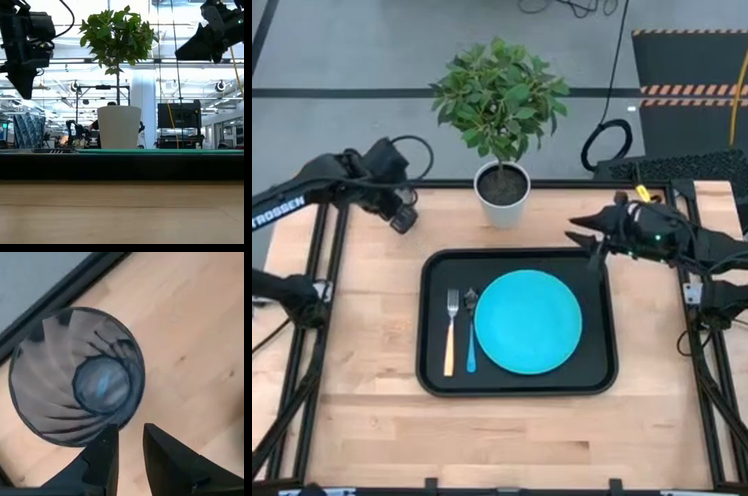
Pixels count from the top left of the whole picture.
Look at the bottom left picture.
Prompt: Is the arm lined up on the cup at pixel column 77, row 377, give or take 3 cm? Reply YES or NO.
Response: NO

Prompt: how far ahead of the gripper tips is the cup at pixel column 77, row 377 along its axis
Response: 16.2 cm

